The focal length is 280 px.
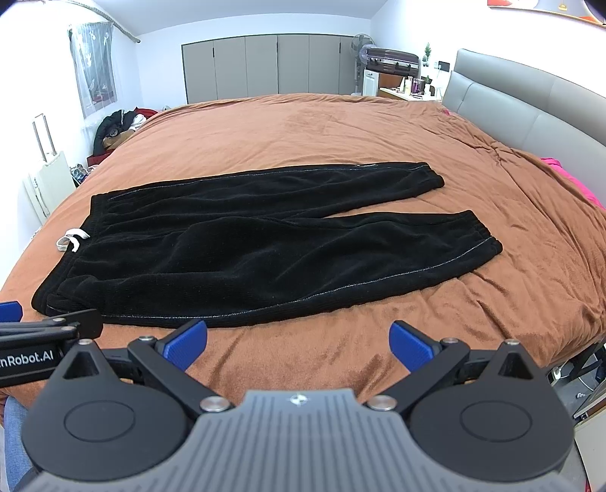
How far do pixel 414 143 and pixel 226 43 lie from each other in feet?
11.662

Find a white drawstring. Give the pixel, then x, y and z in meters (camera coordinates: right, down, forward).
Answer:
[70,238], at (-0.543, -0.038, 0.494)

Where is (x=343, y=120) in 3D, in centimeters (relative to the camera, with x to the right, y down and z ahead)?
(18.3, -60.2, 116.9)

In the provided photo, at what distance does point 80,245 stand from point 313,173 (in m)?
0.597

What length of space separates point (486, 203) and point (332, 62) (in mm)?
3752

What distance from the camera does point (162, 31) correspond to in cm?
269.9

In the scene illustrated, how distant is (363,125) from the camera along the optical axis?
1.121 metres

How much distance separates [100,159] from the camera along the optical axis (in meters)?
2.156

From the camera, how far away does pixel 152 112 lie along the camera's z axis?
9.268ft

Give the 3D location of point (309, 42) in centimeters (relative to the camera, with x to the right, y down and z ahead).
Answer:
(9.2, -296.6, 314.2)

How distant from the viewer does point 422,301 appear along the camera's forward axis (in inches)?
15.77

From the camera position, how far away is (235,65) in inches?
127.81

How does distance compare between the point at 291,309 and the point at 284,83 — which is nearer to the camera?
the point at 291,309

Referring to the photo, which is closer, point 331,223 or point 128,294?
point 128,294

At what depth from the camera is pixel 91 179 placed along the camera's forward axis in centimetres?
77.9

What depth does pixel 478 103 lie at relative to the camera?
1.353m

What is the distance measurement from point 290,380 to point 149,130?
4.461ft

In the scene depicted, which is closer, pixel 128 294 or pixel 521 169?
pixel 128 294
